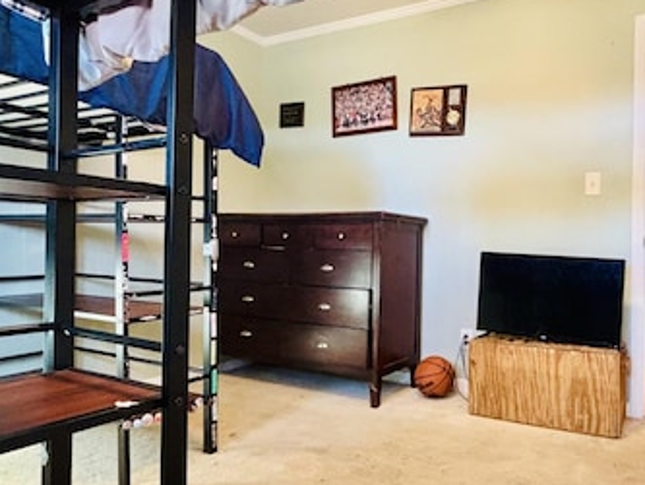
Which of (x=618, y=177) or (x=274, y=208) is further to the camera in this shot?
(x=274, y=208)

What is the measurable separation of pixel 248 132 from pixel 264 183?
166 centimetres

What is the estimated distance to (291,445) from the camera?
2203 millimetres

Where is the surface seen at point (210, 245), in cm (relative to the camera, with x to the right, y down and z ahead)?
(-44, 2, 220)

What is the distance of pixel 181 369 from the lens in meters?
0.98

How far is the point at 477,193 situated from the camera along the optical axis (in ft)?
9.49

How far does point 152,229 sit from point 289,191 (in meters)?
1.05

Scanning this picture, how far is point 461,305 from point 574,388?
93 cm

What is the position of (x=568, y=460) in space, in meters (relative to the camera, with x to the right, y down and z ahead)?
(1.04, 0.92, 1.83)

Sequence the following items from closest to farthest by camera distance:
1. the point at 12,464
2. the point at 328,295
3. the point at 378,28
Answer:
the point at 12,464 < the point at 328,295 < the point at 378,28

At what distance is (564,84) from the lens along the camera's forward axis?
2.57 m

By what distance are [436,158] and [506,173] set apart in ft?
1.61

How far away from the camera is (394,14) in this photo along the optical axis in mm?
3300

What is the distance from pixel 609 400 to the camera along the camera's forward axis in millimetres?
2018

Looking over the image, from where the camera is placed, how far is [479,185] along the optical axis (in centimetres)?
288

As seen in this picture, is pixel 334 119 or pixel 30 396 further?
pixel 334 119

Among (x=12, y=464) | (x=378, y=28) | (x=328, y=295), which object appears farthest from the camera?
(x=378, y=28)

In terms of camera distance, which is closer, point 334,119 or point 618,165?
point 618,165

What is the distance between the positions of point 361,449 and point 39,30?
1.82m

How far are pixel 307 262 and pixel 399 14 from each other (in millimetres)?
1811

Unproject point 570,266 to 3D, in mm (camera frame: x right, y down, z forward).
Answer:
(1334, 129, 2348)

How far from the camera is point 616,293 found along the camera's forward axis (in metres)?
2.18

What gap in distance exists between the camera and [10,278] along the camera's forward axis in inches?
123
